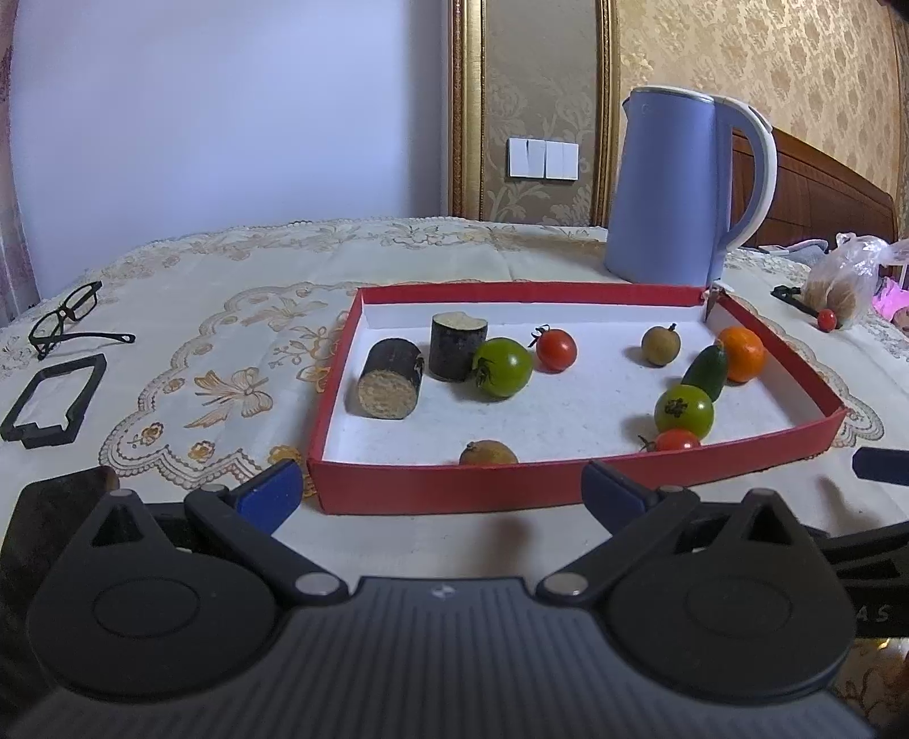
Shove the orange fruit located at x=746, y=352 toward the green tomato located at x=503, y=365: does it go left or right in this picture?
left
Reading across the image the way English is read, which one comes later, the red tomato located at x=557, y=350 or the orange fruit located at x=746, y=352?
the orange fruit
